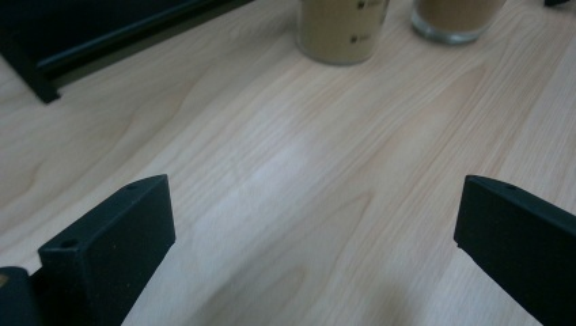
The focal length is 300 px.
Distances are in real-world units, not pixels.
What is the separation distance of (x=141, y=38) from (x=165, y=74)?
0.164 ft

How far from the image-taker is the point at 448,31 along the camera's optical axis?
20.7 cm

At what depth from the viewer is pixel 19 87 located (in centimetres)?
18.1

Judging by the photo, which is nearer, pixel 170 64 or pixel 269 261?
pixel 269 261

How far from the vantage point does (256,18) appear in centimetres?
23.9

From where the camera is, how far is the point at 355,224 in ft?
0.42

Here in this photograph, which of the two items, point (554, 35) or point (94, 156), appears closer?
point (94, 156)

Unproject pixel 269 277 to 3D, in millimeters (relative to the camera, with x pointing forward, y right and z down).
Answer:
(113, -7, 44)

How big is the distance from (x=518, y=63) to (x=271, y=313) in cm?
23.3

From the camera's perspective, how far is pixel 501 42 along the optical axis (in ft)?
0.73

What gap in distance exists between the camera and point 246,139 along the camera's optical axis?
0.16m

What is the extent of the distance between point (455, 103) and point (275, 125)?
0.11m

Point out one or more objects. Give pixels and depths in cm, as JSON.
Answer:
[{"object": "capped jar", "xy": [455, 16], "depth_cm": 19.7}, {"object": "lidded jar", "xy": [341, 30], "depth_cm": 18.1}]

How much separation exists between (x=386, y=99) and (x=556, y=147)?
0.304 feet

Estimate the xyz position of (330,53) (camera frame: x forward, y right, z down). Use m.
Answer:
(0.191, 0.029, -0.071)

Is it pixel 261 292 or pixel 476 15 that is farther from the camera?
pixel 476 15

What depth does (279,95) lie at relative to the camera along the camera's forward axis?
0.18 m

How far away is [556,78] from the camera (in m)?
0.20
